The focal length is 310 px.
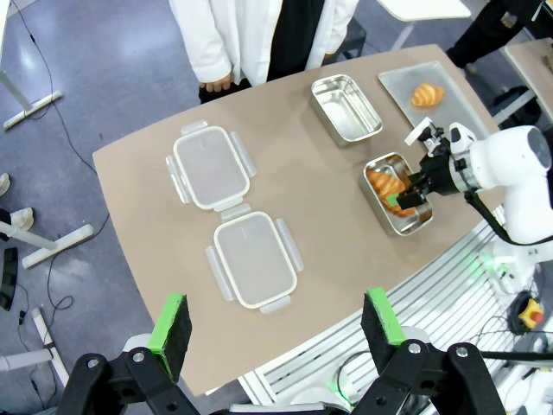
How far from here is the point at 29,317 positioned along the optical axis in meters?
1.24

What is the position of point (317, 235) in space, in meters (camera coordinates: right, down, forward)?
(0.090, 0.051, 0.681)

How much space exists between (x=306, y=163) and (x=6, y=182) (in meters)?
1.79

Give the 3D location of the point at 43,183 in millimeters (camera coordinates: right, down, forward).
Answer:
(-1344, -164, 1456)

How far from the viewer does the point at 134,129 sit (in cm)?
162.2

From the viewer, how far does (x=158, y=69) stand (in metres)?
1.75

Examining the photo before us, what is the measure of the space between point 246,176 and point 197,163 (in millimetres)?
116

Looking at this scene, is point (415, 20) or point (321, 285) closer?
point (321, 285)

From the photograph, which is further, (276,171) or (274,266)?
(276,171)

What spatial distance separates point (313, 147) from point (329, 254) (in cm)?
25.9

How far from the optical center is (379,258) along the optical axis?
68.8cm

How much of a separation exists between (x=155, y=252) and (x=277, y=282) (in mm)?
265

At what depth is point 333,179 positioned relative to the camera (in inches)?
28.51

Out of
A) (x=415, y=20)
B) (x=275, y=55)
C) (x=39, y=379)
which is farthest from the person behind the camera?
(x=39, y=379)

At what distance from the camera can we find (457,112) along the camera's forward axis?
2.830ft

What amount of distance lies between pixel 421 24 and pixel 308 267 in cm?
276.4

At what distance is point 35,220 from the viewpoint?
1.40m

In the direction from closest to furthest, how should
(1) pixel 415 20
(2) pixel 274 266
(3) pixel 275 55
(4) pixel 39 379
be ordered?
(2) pixel 274 266 < (3) pixel 275 55 < (1) pixel 415 20 < (4) pixel 39 379

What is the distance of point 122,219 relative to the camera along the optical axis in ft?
2.06

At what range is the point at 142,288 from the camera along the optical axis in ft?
1.96

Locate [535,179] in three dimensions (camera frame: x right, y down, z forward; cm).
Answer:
(39.7, -5.0, 36.1)

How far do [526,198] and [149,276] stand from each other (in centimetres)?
71.2

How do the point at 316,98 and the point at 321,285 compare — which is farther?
the point at 316,98
